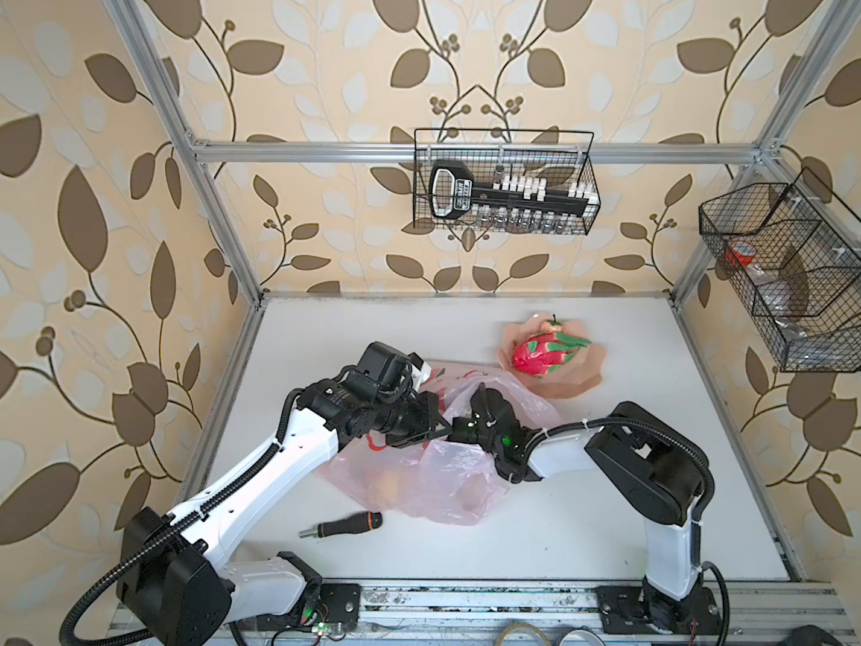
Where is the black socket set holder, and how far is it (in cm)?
(455, 192), 85.6 cm
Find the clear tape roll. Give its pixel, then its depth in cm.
(548, 643), 68.4 cm
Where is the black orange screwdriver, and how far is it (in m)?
(368, 521), 0.819 m
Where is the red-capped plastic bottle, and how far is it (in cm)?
(781, 275), 84.0 cm
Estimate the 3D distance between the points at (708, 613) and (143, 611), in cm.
82.7
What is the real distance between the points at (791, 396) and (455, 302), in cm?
77.2
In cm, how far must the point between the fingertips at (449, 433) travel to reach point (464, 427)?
5.8
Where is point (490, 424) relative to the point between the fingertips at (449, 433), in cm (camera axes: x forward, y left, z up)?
-3.6, -6.6, 2.1
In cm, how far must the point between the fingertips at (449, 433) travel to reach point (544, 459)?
16.4
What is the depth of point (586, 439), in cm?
57.2
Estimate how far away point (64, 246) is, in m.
0.65
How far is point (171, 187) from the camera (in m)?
0.91
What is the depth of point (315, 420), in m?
0.53
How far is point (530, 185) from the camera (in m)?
0.83
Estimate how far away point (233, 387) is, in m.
1.07
